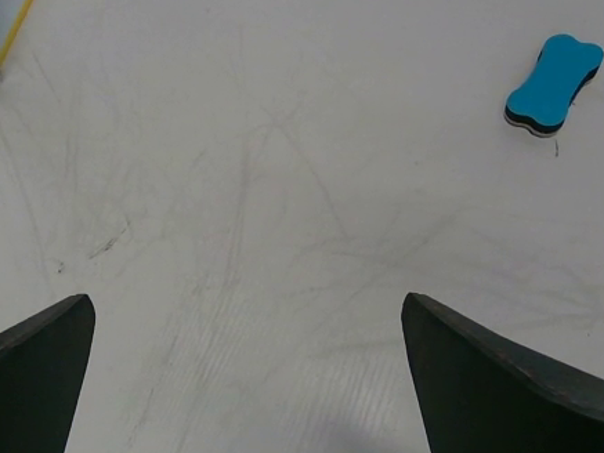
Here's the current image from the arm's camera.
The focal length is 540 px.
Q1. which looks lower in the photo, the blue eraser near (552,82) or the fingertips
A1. the fingertips

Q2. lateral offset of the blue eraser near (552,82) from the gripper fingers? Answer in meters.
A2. right 0.213

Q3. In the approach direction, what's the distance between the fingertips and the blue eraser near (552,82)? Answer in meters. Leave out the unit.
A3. 0.247

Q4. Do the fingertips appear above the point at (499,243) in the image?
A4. no

